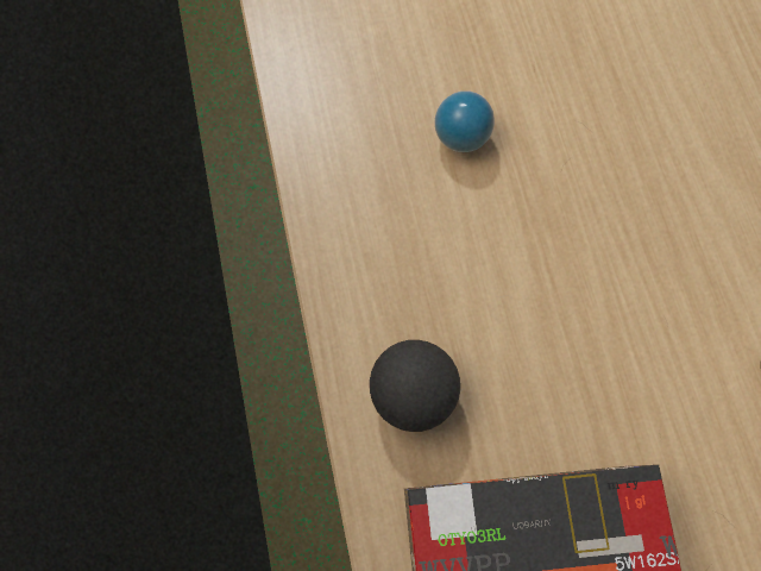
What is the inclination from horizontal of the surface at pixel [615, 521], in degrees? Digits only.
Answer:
0
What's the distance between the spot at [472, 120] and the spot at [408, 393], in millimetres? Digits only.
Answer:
194
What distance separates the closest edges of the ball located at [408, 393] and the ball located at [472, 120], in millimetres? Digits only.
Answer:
144
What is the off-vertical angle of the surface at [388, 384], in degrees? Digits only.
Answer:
51
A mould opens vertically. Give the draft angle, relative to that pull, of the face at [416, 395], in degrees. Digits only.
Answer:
70
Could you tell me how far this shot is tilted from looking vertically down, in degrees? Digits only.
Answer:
17
